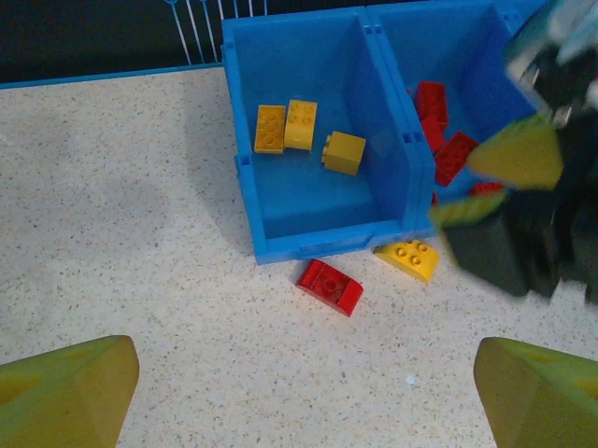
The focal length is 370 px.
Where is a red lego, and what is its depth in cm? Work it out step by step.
Position in the image: (329, 286)
Opposite edges: (304, 269), (357, 302)
Size in pixels = √((357 − 304)² + (302 − 269)²) = 62 px
True size ≈ 6.1 cm
Depth = focal length × true size ÷ size in pixels = 370 × 6.1 ÷ 62 = 36.4 cm
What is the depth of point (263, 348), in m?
0.35
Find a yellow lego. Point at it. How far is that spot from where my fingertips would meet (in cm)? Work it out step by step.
Where the fingertips would meet: at (303, 356), depth ≈ 9.3 cm
Yellow lego: at (408, 258), depth ≈ 37.2 cm
Forward = object depth − fingertip depth = 37.2 − 9.3 = 27.9 cm
Right of the fingertips ≈ 11.1 cm
Down from the fingertips ≈ 0.1 cm
Distance = √(forward² + right² + down²) = √(27.9² + 11.1² + 0.1²) = 30.0 cm
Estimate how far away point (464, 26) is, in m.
0.41
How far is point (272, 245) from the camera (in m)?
0.33
